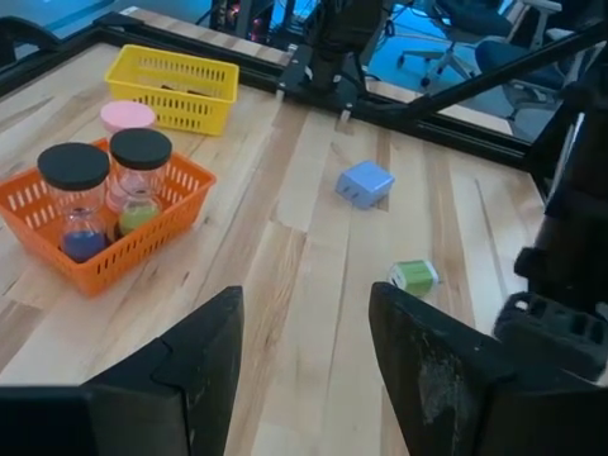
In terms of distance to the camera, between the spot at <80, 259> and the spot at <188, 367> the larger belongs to the spot at <80, 259>.
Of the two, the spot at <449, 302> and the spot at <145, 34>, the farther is the spot at <145, 34>.
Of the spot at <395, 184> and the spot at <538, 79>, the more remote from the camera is the spot at <538, 79>.
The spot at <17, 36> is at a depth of 52.9 cm.
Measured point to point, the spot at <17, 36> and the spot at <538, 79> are 255.6 cm apart.
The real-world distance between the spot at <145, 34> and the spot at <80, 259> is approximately 50.7 cm.
